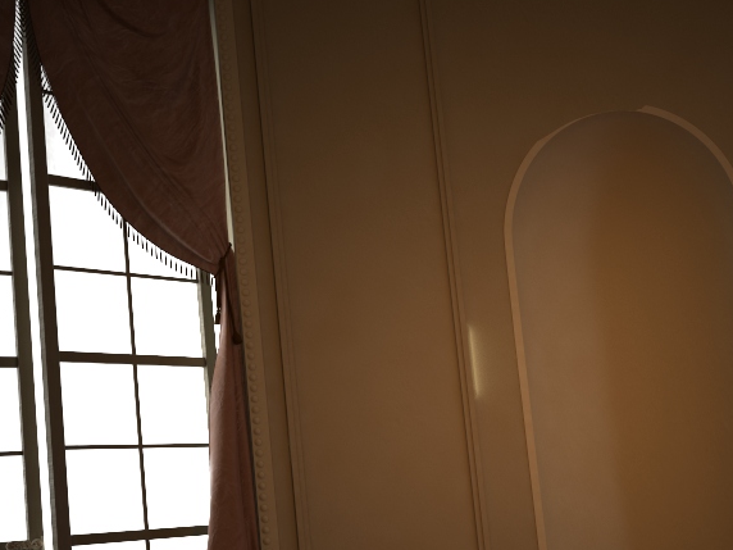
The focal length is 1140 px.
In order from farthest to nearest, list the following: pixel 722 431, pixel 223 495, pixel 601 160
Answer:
pixel 601 160, pixel 722 431, pixel 223 495

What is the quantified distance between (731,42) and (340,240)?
1722 millimetres

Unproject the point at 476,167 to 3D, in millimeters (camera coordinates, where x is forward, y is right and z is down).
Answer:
(4476, 429, -417)

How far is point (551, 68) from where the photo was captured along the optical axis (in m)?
4.57

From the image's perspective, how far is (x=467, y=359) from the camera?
14.0ft

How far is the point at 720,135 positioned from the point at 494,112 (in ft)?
2.93

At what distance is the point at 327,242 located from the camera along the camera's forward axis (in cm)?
433

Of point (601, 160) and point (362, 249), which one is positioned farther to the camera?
point (601, 160)

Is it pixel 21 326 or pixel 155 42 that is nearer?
pixel 21 326

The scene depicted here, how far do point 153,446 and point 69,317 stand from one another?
0.53 m

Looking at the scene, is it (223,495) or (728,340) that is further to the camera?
(728,340)

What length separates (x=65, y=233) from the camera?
4134 millimetres

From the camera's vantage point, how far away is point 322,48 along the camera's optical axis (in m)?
4.53

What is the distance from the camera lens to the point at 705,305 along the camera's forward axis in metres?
4.58

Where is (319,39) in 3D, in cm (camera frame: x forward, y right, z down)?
(454, -17, -89)

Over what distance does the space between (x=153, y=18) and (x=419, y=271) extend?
1.32 meters

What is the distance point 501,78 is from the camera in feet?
15.0

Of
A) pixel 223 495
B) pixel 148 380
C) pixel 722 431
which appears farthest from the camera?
pixel 722 431

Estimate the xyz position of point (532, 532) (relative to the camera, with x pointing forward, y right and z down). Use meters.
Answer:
(4.13, 0.61, 0.96)

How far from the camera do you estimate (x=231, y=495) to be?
154 inches

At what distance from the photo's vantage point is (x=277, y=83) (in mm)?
4452

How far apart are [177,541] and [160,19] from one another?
1.89 meters

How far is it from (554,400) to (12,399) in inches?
79.8
